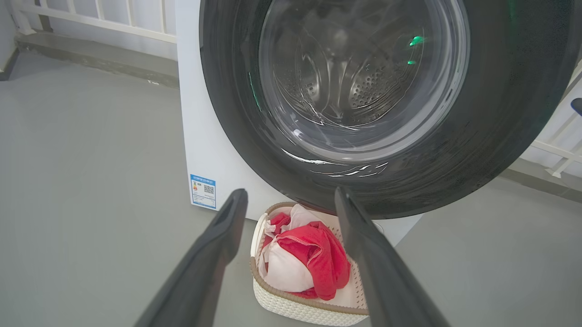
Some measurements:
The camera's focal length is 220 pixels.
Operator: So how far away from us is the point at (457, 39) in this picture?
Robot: 0.340 meters
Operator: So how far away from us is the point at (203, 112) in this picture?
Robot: 0.495 meters
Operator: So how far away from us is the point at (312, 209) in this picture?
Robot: 0.557 meters
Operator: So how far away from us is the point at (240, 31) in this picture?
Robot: 0.374 meters
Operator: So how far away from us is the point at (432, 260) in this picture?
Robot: 0.737 meters
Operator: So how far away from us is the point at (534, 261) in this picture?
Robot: 0.831 meters
